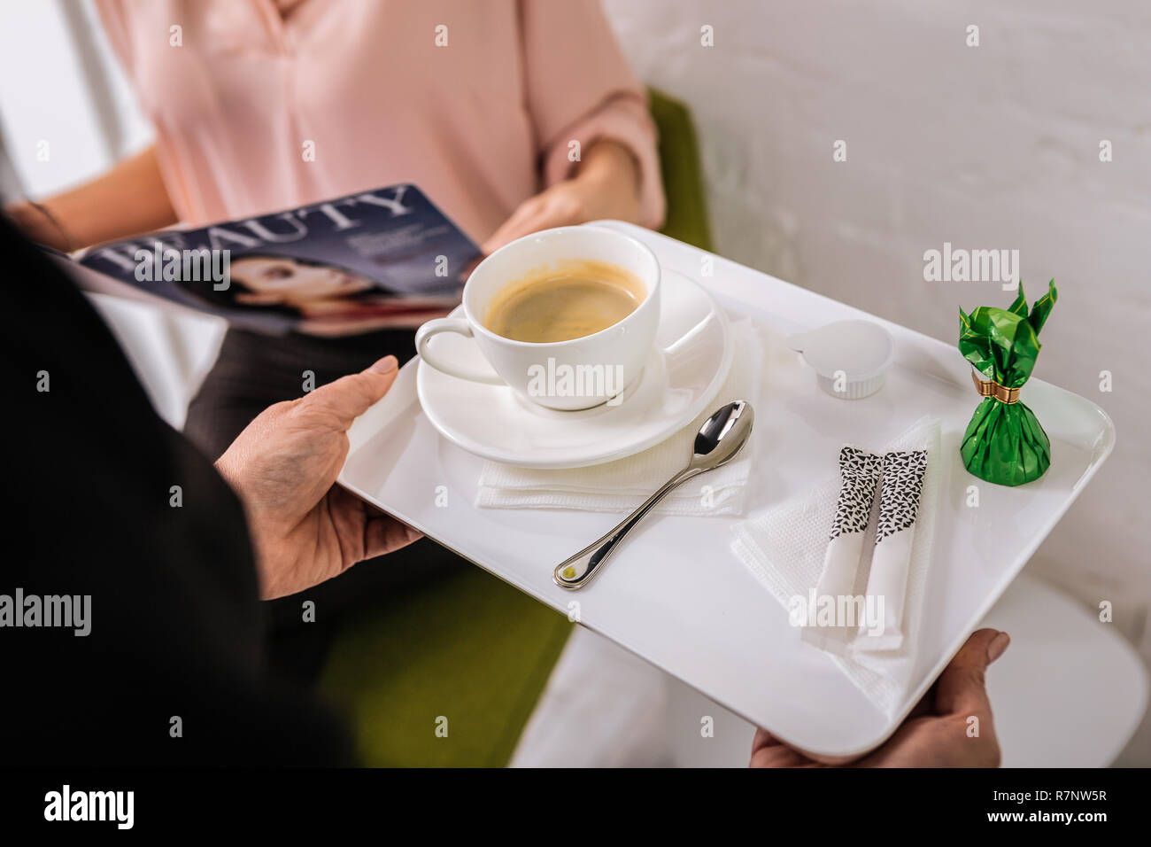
Width-wise, the white coffee cup @ (556, 359) comes in at 8.3 centimetres.
The length of the white saucer is about 14.6 centimetres.
A gripper closing on the folded napkin @ (804, 558) needs an opening of about 10.4 centimetres.
The estimated depth of the white serving tray from the camera is 57.1 centimetres.
